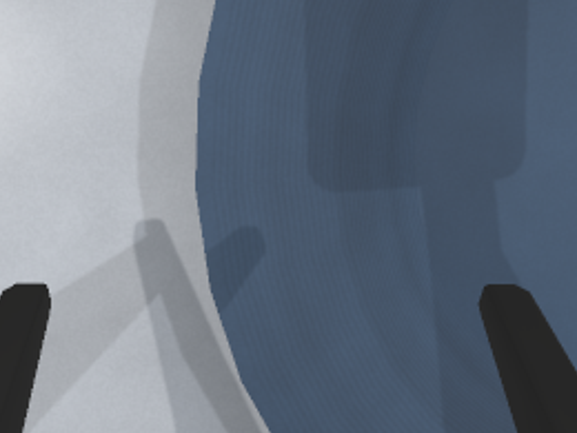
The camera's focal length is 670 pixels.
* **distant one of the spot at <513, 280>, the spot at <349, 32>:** The spot at <513, 280>
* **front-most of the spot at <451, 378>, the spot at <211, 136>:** The spot at <211, 136>
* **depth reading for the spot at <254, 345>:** 14.2 cm
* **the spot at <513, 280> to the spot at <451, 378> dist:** 2.7 cm
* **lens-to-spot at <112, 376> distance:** 15.4 cm
